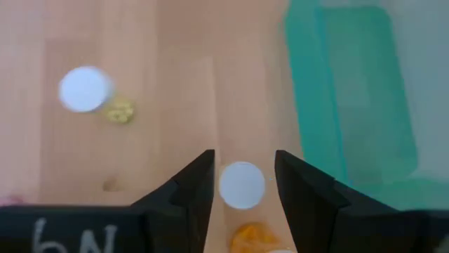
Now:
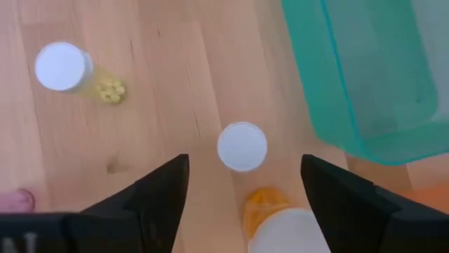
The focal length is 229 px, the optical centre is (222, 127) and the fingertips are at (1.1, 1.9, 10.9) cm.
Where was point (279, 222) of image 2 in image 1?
out of view
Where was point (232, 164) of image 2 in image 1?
[231, 202]
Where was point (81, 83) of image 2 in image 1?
[100, 106]
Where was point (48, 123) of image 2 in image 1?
[53, 134]
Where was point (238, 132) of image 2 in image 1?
[240, 172]
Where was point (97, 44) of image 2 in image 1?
[114, 66]
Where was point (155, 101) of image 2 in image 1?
[160, 126]
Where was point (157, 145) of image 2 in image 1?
[156, 169]
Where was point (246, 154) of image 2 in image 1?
[246, 193]
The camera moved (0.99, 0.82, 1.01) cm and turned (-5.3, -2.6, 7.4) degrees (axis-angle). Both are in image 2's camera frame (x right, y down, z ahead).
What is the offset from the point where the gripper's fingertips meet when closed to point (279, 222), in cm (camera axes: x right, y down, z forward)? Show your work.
Same point in image 1: out of view, so can't triangulate
Depth ≈ 10.8 cm
Right of the camera = (x − centre x) × depth ÷ focal length = (279 − 222) × 10.8 ÷ 229 = 2.7 cm
Down from the camera = (y − centre y) × depth ÷ focal length = (222 − 127) × 10.8 ÷ 229 = 4.5 cm
From the fingertips = (right, down, depth) − fingertips = (2.7, 4.5, 10.8) − (1.1, 1.9, 10.9) = (1.6, 2.6, -0.1) cm
Is that point where the fingertips would close? no
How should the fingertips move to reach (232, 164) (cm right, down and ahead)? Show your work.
Same point in image 1: (231, 202)
Lens distortion: small
Without the rotation = (231, 202) rotated by (5.3, 2.6, -7.4) degrees = (249, 177)
Parallax in x = 249 − 232 = 17 px
Pixels from centre = 249 − 222 = 27 px
Depth = (focal length × move right − pixels from centre × move ahead) ÷ parallax = (229 × 0.99 − 27 × 1.01) ÷ 17 = (226.71 − 27.27) ÷ 17 = 199.44 ÷ 17 = 11.7 cm
Right of the camera = (x − centre x) × depth ÷ focal length = (232 − 222) × 11.7 ÷ 229 = 0.5 cm
Down from the camera = (y − centre y) × depth ÷ focal length = (164 − 127) × 11.7 ÷ 229 = 1.9 cm
From the fingertips = (right, down, depth) − fingertips = (0.5, 1.9, 11.7) − (1.1, 1.9, 10.9) = (-0.6, 0.0, 0.8) cm
Is that point where the fingertips would close? maybe
